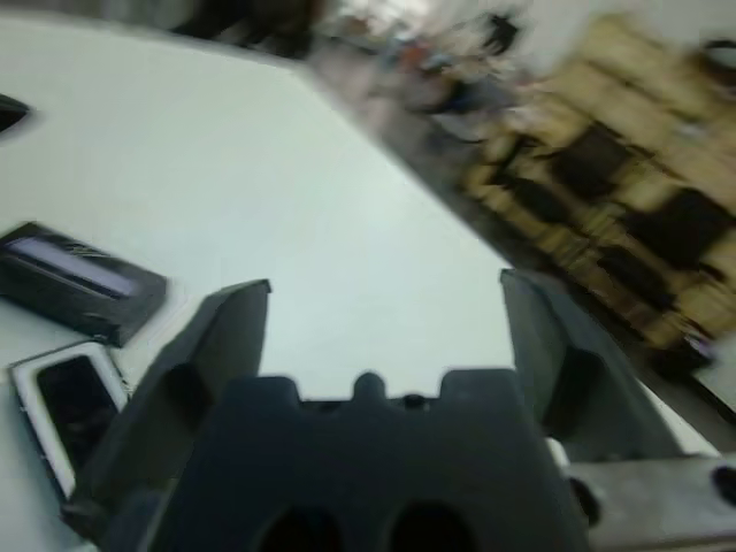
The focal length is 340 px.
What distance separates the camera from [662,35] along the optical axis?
2.134 metres

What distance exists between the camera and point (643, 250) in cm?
211.2

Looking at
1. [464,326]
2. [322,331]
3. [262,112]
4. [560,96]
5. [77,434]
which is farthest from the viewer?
[560,96]

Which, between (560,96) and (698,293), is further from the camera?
(560,96)

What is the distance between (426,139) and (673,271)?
83.14 inches

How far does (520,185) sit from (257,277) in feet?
7.751

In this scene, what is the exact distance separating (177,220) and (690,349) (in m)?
2.696

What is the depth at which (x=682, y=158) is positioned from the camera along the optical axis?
1971mm

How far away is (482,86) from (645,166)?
1.191 meters

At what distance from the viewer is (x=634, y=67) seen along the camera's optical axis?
2.081 metres

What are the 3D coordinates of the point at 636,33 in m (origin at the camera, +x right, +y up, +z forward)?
(1.622, 1.651, 2.085)

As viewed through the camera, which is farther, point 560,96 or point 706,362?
point 560,96

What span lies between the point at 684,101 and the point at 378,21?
108.51 inches

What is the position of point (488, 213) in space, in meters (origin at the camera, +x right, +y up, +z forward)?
(0.842, 0.635, 2.648)

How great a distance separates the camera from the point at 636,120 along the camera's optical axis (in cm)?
210.9

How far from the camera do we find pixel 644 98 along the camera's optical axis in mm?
2066

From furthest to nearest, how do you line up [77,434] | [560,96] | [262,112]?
1. [560,96]
2. [262,112]
3. [77,434]

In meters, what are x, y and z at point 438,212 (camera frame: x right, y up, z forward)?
(0.113, 0.158, 0.650)

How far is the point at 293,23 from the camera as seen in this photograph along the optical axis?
73.83 inches

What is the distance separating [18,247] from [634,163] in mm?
2701

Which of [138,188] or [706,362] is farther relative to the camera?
[706,362]

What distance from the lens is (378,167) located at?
68.1cm

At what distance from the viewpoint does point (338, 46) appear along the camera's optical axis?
3557 millimetres
